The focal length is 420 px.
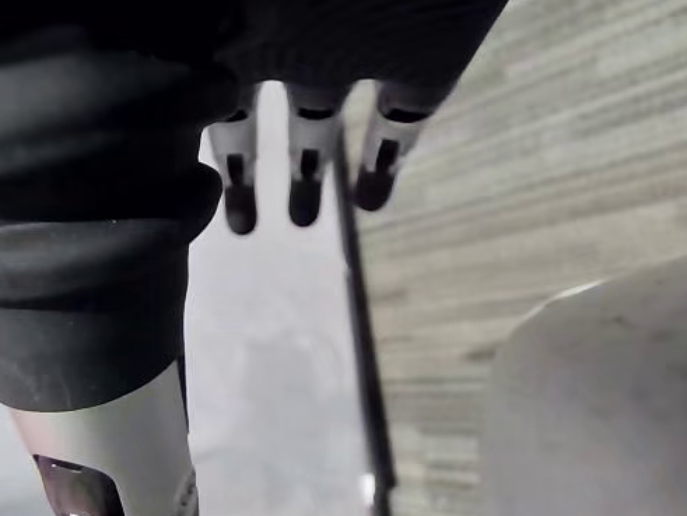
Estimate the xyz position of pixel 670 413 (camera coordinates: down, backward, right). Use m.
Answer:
(0.047, -0.135, 0.097)

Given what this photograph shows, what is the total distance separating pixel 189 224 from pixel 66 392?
0.100 ft

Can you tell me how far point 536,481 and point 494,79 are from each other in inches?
23.39

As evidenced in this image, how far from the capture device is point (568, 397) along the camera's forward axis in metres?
0.155

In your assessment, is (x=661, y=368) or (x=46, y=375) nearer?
(x=46, y=375)

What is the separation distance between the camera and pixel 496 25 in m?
0.634

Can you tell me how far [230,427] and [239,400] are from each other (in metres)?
0.030

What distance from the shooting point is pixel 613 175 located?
0.538 meters

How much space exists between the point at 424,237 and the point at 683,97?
323mm

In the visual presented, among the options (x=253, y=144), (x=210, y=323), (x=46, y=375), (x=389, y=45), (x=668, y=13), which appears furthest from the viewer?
(x=668, y=13)

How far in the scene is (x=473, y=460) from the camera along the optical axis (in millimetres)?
582

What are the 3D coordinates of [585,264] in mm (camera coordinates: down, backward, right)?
(10, -541, 286)

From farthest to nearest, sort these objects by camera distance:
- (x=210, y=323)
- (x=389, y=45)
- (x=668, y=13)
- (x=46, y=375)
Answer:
(x=668, y=13), (x=210, y=323), (x=389, y=45), (x=46, y=375)

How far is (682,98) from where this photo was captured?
514 millimetres

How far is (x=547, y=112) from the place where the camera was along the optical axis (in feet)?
1.919

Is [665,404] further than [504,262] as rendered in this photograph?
No

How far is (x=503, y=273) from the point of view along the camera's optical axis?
0.590 meters

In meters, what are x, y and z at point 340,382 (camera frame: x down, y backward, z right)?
(0.182, -0.608, -0.005)

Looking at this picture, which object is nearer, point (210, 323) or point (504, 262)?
point (210, 323)

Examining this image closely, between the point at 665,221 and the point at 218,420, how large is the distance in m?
0.528

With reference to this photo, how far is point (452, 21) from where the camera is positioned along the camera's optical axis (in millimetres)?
75

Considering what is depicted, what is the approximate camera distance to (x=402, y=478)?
2.066 feet

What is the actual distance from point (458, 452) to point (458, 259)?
10.58 inches
